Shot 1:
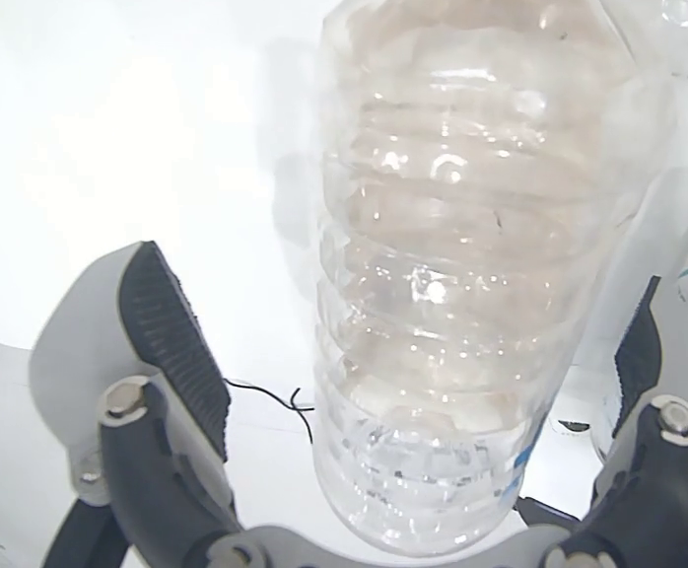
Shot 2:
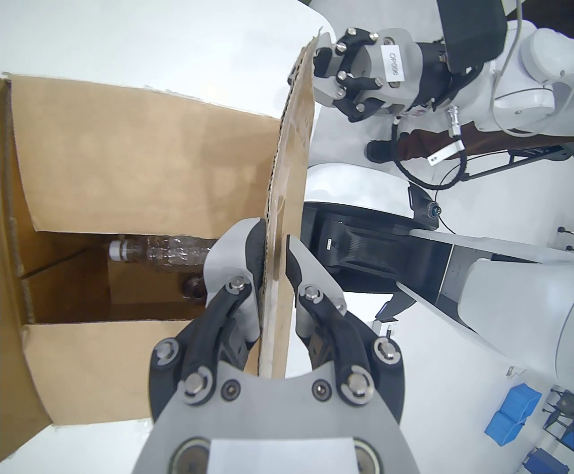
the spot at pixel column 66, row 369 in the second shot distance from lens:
17.3 centimetres.
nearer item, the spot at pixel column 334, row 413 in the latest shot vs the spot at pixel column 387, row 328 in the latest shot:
The spot at pixel column 334, row 413 in the latest shot.
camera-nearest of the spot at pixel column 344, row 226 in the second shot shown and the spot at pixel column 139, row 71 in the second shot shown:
The spot at pixel column 139, row 71 in the second shot shown.
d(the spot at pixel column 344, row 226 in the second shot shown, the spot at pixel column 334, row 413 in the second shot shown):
71.7 centimetres.
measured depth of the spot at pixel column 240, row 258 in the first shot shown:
17.0 centimetres.
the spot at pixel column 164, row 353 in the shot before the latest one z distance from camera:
10.1 centimetres.
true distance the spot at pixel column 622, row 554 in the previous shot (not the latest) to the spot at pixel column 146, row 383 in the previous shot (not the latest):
8.2 centimetres.
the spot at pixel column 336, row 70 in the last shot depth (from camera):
20.4 centimetres.
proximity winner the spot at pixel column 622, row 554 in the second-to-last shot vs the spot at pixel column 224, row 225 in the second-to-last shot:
The spot at pixel column 622, row 554 in the second-to-last shot.
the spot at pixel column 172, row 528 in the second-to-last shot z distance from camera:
7.3 centimetres.
